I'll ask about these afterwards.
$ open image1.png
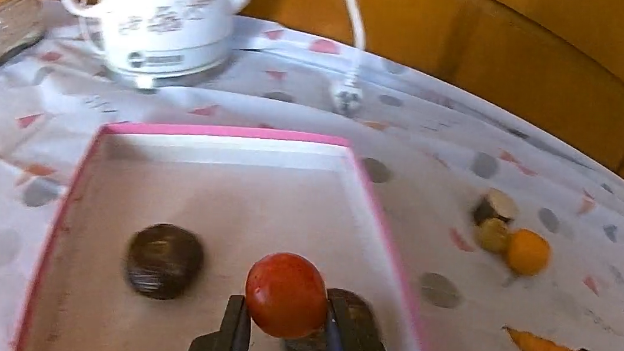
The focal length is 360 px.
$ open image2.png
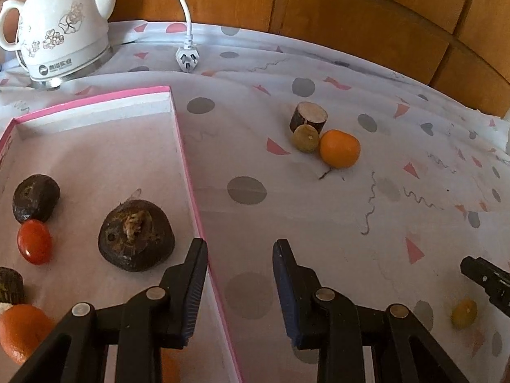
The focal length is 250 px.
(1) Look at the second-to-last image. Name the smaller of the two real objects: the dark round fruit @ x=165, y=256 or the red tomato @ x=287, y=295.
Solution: the red tomato
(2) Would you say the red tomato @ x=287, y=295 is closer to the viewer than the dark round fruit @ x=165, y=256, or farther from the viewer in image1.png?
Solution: closer
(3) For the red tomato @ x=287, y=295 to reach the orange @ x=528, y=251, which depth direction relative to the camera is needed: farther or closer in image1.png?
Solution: farther
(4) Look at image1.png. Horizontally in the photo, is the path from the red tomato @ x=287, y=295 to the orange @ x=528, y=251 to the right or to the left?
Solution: right
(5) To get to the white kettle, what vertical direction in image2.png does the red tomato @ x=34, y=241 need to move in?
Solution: up
